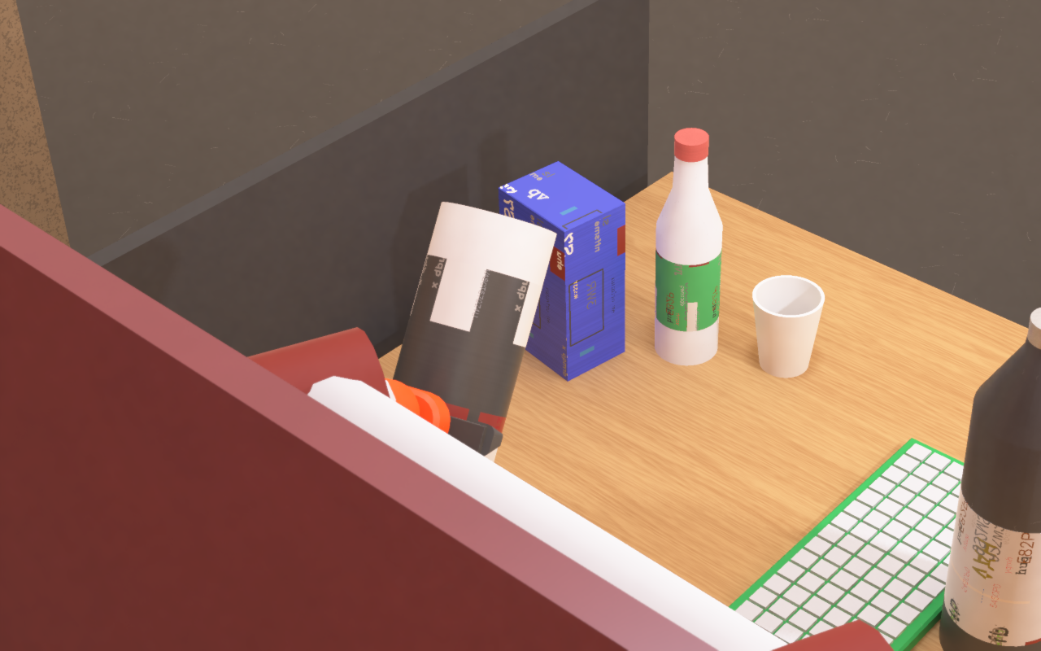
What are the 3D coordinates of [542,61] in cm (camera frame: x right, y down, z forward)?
(2.2, -26.3, 180.2)

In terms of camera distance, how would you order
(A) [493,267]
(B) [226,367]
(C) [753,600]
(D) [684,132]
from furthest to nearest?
(D) [684,132] > (C) [753,600] > (A) [493,267] > (B) [226,367]

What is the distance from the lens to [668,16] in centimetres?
362.3

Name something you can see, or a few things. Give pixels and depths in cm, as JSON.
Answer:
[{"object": "box", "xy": [576, 268], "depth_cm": 161.7}, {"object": "cup", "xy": [786, 323], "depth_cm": 163.1}]

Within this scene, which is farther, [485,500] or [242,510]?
[485,500]

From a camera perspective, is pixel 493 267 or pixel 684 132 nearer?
pixel 493 267

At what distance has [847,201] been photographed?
306.2 centimetres

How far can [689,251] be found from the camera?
1622 millimetres

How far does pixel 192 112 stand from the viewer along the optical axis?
337.8 cm

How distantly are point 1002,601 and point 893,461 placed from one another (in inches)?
9.87

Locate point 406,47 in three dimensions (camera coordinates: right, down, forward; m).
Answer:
(-0.224, -0.546, 3.555)

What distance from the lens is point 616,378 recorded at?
168.7 cm

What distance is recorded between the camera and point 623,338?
1.71 meters

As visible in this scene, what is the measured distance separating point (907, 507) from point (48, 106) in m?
2.33

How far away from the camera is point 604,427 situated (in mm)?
1631

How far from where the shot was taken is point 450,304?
129.1 centimetres

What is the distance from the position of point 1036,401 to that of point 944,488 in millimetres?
306

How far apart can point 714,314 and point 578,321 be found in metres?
0.13
